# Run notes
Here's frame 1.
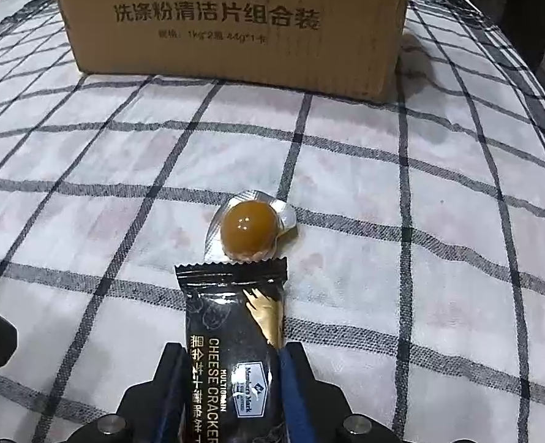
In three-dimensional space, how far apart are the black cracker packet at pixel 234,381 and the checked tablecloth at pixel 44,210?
around 13.4 cm
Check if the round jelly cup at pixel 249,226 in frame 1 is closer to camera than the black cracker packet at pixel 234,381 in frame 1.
no
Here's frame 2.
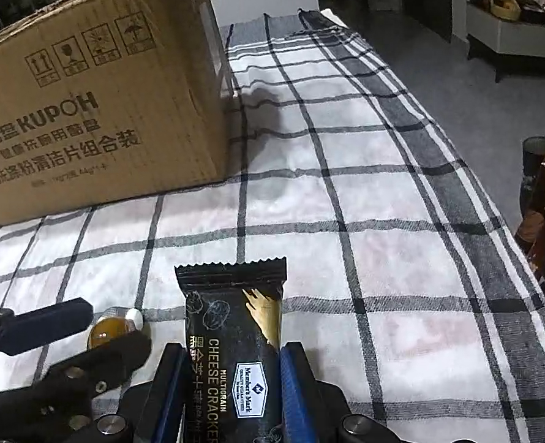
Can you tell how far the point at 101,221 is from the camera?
around 25.9 cm
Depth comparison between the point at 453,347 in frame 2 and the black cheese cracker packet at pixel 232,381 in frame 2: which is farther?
the point at 453,347 in frame 2
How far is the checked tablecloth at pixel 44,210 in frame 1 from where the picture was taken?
around 17.0 cm
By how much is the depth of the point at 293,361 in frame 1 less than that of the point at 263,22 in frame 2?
44.8 cm
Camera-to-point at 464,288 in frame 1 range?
around 14.7 cm
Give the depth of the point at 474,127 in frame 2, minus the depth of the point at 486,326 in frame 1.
137.4 cm
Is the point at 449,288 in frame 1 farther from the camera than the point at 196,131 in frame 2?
no
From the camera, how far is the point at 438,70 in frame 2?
around 195.4 cm
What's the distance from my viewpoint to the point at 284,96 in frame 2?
around 34.2 cm
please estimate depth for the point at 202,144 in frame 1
around 20.1 cm
